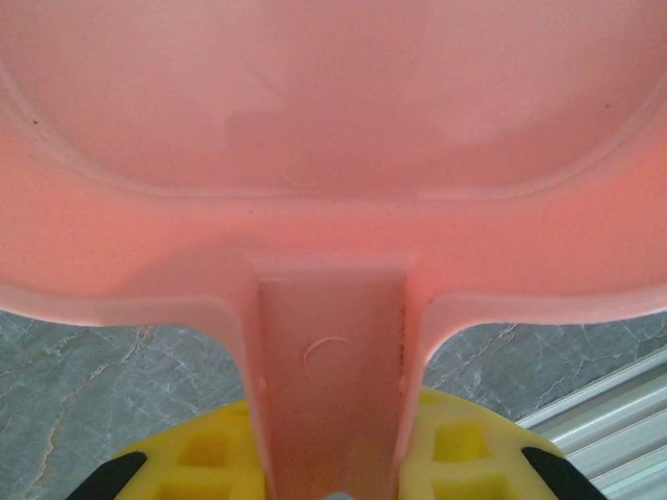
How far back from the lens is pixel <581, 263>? Approximately 6.3cm
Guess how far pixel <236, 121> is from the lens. Approximately 7.7cm
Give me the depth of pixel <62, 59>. Approximately 7.3cm
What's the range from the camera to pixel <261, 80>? Approximately 7.5cm
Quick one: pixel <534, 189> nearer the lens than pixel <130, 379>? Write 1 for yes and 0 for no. 1
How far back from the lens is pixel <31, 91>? Approximately 7.4cm
